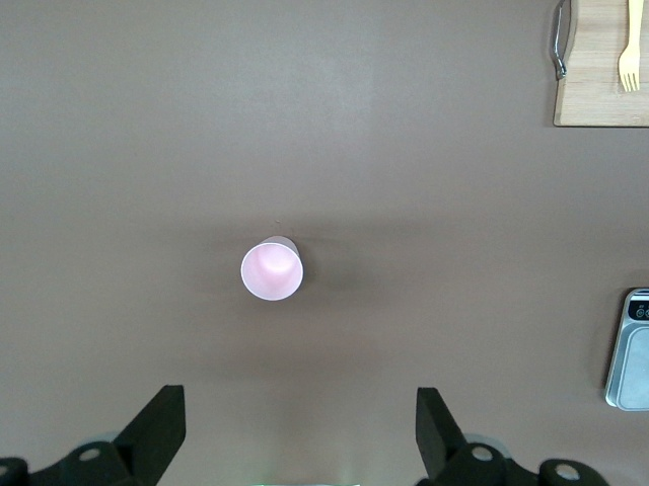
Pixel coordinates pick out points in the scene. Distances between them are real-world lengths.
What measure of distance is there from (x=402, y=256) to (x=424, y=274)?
0.04 metres

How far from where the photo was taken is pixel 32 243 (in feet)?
1.79

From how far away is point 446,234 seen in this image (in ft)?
1.85

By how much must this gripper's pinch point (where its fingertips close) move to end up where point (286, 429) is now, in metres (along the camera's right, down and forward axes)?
(-0.057, 0.237, 0.478)

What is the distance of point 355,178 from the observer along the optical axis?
53.9 cm

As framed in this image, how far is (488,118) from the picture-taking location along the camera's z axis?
0.52m

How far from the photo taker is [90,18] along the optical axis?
47.6 cm

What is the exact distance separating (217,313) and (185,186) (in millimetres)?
190

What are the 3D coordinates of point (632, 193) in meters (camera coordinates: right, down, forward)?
(0.437, -0.077, 0.559)

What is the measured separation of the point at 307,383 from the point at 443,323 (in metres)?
0.23

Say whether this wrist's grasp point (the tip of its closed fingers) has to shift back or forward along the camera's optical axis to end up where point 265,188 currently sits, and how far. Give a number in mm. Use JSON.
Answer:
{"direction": "forward", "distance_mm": 375}

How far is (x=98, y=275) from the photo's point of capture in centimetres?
56.2

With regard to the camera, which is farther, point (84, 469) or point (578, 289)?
point (578, 289)

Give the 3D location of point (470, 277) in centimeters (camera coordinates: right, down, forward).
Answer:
(21.1, 4.5, 58.3)

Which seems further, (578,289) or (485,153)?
(578,289)

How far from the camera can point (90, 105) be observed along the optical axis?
1.648 feet

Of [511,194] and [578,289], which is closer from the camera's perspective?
[511,194]

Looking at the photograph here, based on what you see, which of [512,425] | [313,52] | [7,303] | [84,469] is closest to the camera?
[84,469]

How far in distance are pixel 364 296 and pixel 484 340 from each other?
0.673ft

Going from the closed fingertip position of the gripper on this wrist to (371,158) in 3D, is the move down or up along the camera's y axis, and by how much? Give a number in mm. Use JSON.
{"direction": "up", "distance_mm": 183}

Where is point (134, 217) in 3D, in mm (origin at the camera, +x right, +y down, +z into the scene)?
(-268, -42, 542)

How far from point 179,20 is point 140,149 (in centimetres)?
16.8

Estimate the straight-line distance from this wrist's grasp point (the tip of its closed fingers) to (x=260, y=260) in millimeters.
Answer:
391

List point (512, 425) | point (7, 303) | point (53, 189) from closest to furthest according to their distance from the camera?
point (53, 189) → point (7, 303) → point (512, 425)

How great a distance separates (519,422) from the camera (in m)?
0.65

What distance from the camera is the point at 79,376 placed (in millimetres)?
603

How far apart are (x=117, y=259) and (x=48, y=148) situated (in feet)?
0.56
